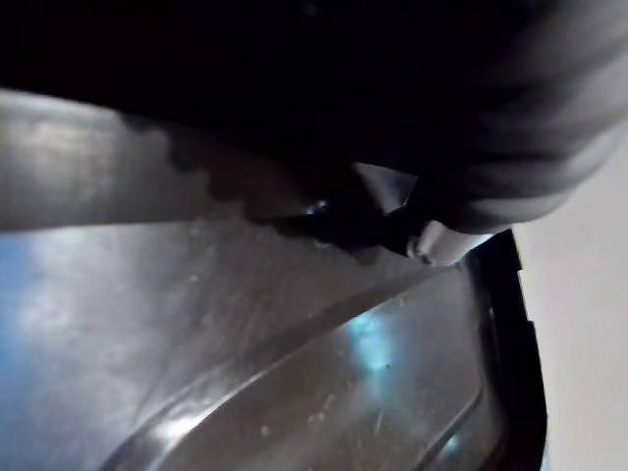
Q1. What's the camera depth reading for pixel column 261, row 434?
A1. About 88 millimetres.

Q2. What's the camera depth reading for pixel column 259, row 206?
A2. About 90 millimetres.

Q3. What's the camera depth reading for pixel column 430, row 445?
A3. About 139 millimetres.

Q4. What's the camera depth reading for pixel column 277, row 446?
A4. About 91 millimetres.

Q5. What's the camera depth reading for pixel column 298, row 426?
A5. About 96 millimetres.

Q6. What's the camera depth reading for pixel column 294, row 226?
A6. About 98 millimetres.

Q7. Camera-to-pixel column 207, row 181 range?
A7. About 81 millimetres.

